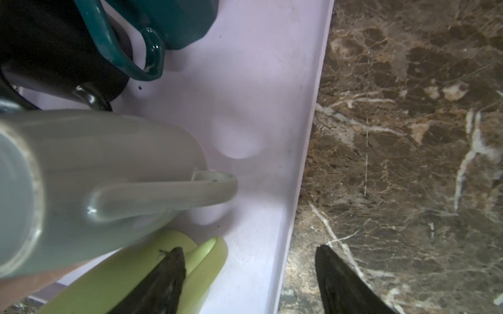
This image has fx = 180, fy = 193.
If every pixel's x were replaced by width minus x, which side would the white mug near 100,173 land on, right or left? -> right
Which would a tape measure from the camera show a bigger reading for, the green mug near 171,23 or the white mug near 100,173? -> the green mug
Suppose the white mug near 100,173 were placed in the green mug near 171,23's spot. Would it appear smaller in the camera image than it does now? -> yes
To place a caption next to the green mug near 171,23 outside the gap between the green mug near 171,23 and the gripper, should it sit to the left or right of the green mug near 171,23? -> left
If the green mug near 171,23 and the black mug near 53,61 swapped places, would the green mug near 171,23 end up farther right in the picture? -> no
If a right-to-left scan line sweeps across the photo, does it pass the gripper before or after the black mug near 53,61? -> before
